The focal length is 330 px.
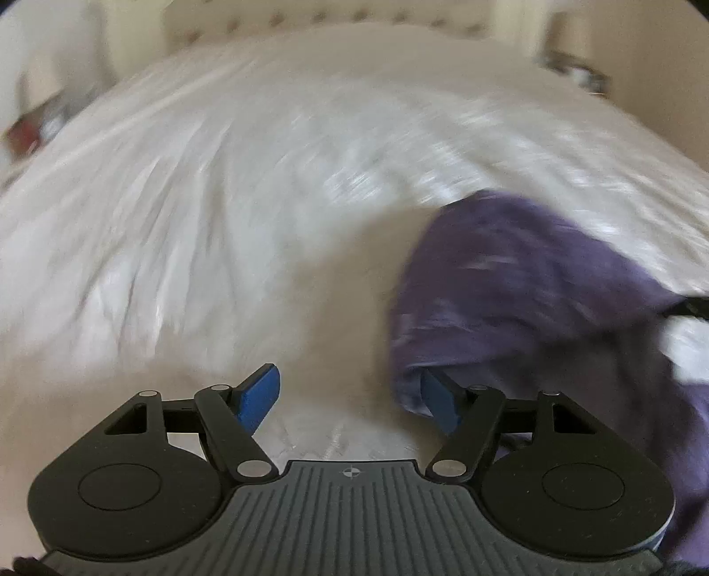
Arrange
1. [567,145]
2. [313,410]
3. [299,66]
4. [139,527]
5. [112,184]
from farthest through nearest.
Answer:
1. [299,66]
2. [567,145]
3. [112,184]
4. [313,410]
5. [139,527]

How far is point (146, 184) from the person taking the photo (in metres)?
0.323

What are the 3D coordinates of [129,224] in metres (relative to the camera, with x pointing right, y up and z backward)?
(-0.230, 0.078, -0.278)

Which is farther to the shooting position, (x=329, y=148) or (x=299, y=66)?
(x=299, y=66)

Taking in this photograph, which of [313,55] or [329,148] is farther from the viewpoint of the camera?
[313,55]

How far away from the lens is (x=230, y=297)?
234 millimetres

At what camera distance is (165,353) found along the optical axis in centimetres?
20.2

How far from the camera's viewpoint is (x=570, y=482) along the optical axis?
0.051 meters

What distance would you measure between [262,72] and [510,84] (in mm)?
545

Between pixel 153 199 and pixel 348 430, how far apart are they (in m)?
0.311

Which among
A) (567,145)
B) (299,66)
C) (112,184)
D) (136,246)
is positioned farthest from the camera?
(299,66)

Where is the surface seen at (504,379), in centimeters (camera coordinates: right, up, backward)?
(8.8, -4.6, -17.5)

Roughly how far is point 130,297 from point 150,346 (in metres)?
0.056

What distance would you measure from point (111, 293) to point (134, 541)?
0.844 feet

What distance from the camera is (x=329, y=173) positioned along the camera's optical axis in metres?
0.326

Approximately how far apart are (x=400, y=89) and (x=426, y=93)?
1.87 inches

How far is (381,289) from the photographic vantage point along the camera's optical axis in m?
0.242

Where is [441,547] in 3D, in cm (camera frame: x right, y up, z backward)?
(1.5, -4.1, -4.2)

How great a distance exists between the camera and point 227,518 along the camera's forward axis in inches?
1.87

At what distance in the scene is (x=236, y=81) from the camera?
1.751 ft

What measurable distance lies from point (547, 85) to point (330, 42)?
57.6 cm

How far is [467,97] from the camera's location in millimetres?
494

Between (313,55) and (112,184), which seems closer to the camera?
(112,184)
